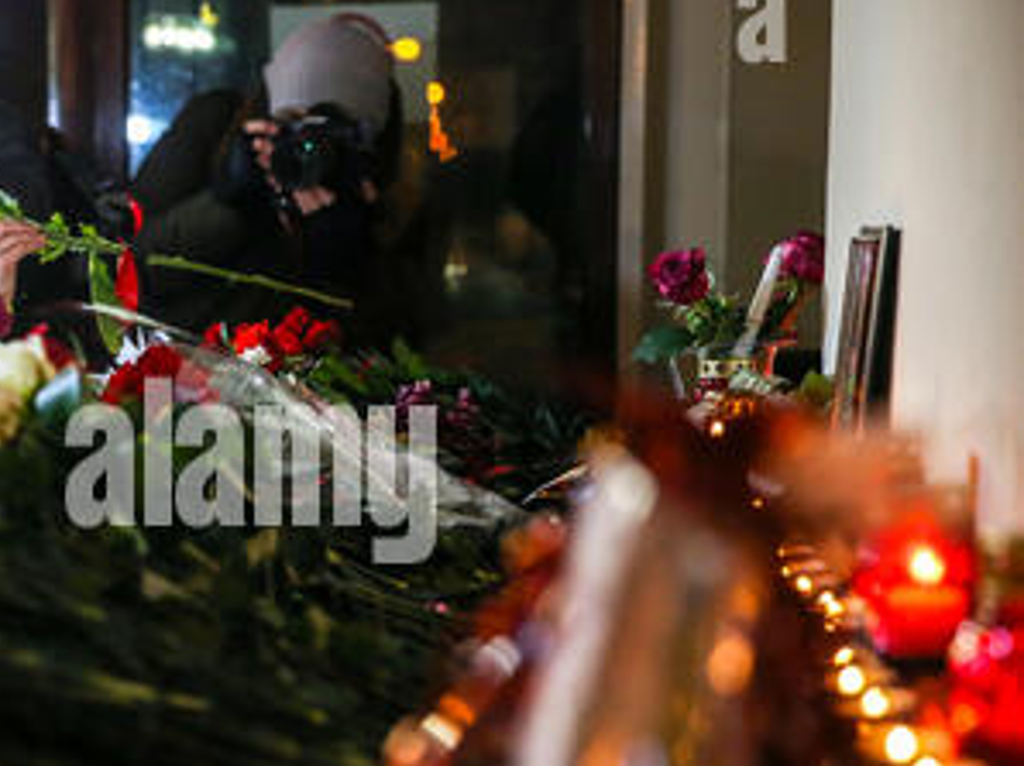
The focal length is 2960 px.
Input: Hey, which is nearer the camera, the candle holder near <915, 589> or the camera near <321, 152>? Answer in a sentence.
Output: Between the candle holder near <915, 589> and the camera near <321, 152>, the one more in the foreground is the candle holder.
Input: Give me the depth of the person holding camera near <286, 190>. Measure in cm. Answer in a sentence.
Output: Measured from the camera, the person holding camera near <286, 190> is 468 centimetres away.
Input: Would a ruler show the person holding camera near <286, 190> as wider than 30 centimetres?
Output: yep
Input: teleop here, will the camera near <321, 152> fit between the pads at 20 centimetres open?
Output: yep
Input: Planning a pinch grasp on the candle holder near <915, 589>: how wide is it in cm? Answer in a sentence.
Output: The real width of the candle holder near <915, 589> is roughly 8 centimetres.
